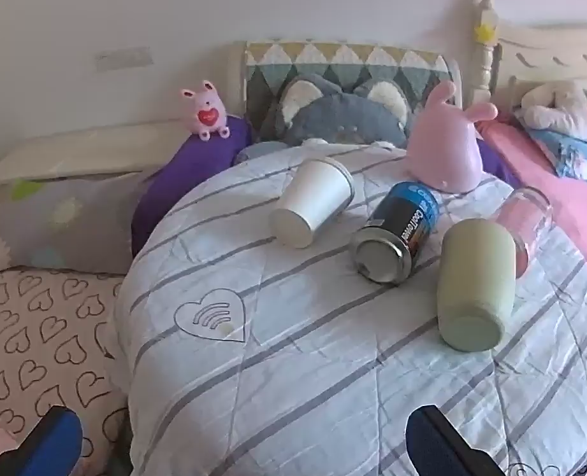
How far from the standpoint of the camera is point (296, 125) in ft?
3.472

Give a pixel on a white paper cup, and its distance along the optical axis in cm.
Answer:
(312,203), 39.4 cm

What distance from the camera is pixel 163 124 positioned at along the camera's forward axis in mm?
1448

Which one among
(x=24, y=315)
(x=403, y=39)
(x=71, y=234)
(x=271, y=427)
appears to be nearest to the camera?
(x=271, y=427)

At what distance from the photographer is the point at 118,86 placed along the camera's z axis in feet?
4.510

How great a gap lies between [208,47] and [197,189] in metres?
0.989

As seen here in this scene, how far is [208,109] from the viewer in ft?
3.259

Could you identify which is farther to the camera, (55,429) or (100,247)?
(100,247)

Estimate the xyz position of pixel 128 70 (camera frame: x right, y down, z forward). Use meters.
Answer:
(-0.606, -0.674, 1.332)

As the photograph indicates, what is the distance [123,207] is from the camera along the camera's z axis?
3.280ft

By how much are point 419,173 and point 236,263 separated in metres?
0.294

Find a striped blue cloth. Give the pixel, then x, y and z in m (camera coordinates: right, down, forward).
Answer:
(314, 387), at (0.017, 0.109, 0.272)

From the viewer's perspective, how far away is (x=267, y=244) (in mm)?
411

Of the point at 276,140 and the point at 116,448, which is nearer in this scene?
the point at 116,448

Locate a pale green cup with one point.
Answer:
(477, 286)

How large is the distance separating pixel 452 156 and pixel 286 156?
243 mm

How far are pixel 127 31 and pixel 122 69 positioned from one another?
0.520 feet

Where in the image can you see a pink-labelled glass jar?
[524, 222]

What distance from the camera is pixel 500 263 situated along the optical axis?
30.3cm

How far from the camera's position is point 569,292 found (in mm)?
357

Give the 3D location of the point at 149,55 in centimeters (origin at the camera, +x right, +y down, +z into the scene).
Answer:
(-50.8, -70.6, 129.7)

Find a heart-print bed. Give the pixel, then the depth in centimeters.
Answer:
(8, 336), 80.3 centimeters

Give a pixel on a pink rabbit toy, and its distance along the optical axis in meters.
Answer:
(448, 149), 0.487 meters
